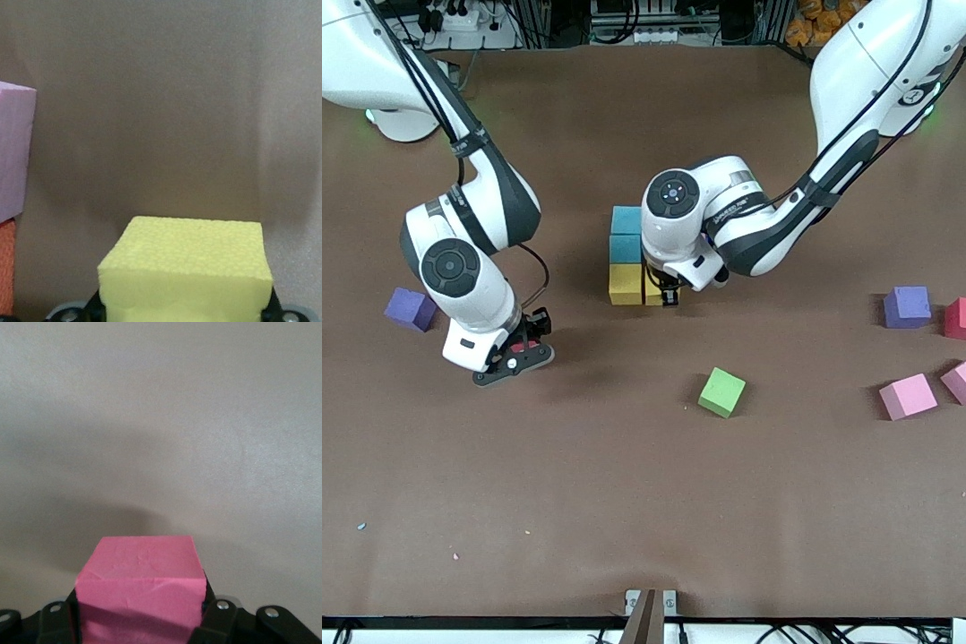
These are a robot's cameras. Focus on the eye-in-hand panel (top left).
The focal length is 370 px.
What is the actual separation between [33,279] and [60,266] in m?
0.017

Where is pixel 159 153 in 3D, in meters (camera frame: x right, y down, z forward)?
(0.000, -0.004, 0.174)

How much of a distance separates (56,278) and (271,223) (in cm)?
11.3

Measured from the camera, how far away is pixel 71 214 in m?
0.190

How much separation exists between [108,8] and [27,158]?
8.1cm

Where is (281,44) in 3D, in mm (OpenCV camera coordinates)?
(53, -51, 155)

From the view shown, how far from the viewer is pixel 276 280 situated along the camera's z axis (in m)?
0.173

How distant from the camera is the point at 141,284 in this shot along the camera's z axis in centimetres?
12.0

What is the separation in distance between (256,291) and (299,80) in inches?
3.65

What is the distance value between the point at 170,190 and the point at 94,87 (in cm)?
5.9

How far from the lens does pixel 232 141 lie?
0.545 feet

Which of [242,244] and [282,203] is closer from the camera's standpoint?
[242,244]

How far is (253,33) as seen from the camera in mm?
157

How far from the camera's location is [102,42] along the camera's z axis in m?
0.172

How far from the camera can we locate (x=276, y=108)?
0.160 m

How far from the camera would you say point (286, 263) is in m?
0.170

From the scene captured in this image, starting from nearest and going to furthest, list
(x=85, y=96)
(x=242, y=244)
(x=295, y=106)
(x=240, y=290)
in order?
(x=240, y=290) < (x=242, y=244) < (x=295, y=106) < (x=85, y=96)

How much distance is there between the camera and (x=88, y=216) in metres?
0.188

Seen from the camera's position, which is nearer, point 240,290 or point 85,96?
point 240,290

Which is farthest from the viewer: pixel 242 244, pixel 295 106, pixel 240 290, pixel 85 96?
pixel 85 96

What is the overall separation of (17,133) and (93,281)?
3.21 inches

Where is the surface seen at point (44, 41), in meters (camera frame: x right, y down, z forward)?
(-0.053, -0.055, 0.178)

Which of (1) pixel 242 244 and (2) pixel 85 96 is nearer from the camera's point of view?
(1) pixel 242 244
